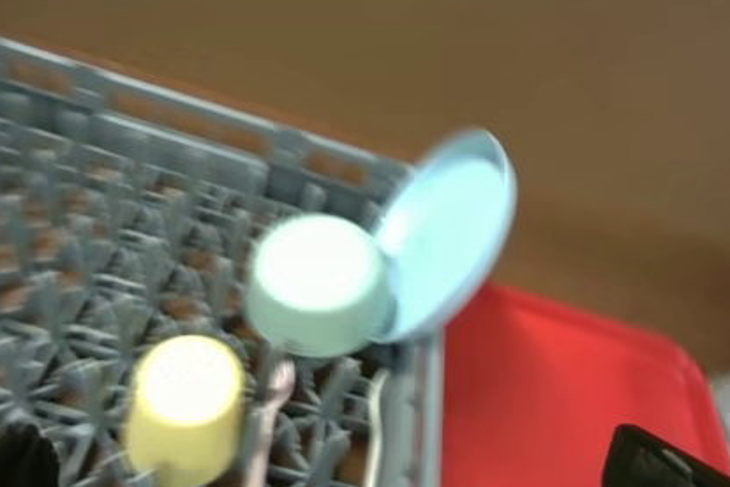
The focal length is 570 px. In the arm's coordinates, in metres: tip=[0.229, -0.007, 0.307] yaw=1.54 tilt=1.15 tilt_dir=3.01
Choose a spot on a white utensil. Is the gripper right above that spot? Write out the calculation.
White utensil: at (260, 466)
Where the gripper would land: below the picture
Offset right in the picture ≈ 0.022 m
Offset up in the picture ≈ 0.095 m
Picture right, in the arm's axes = (cos(yaw), sin(yaw)) = (cos(1.54), sin(1.54)) = (0.031, 1.000)
Picture up, in the arm's axes = (-sin(yaw), cos(yaw)) = (-1.000, 0.031)
Move = offset right × picture right + offset up × picture up = 0.022 × (0.031, 1.000) + 0.095 × (-1.000, 0.031) = (-0.094, 0.025) m
Target = tip + move = (0.229, -0.007) + (-0.094, 0.025) = (0.135, 0.018) m
Length of the move = √((-0.094)² + 0.025²) = 0.097 m
Lined up (within 0.02 m)? 0.097 ≥ 0.02, so no
